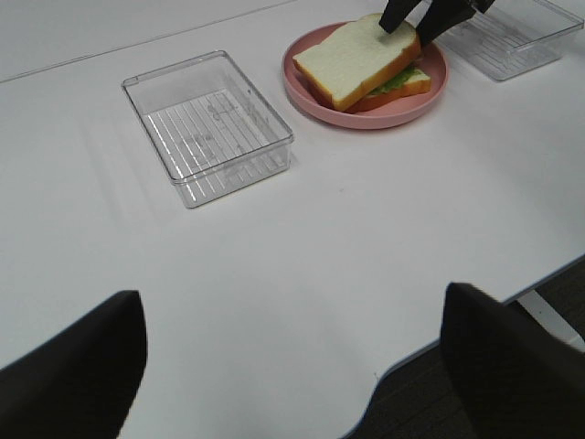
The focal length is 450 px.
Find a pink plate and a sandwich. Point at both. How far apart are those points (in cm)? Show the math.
Pink plate: pixel (398, 112), depth ~ 54.9 cm
Sandwich: pixel (360, 69), depth ~ 53.4 cm
Difference in the image plane ~ 6.8 cm
Depth difference = 54.9 - 53.4 = 1.5 cm
Total distance = sqrt(difference in the image plane**2 + depth difference**2) = sqrt(6.8**2 + 1.5**2) = 7.0 cm
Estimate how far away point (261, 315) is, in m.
0.386
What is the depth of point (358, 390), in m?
0.344
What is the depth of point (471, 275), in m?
0.406
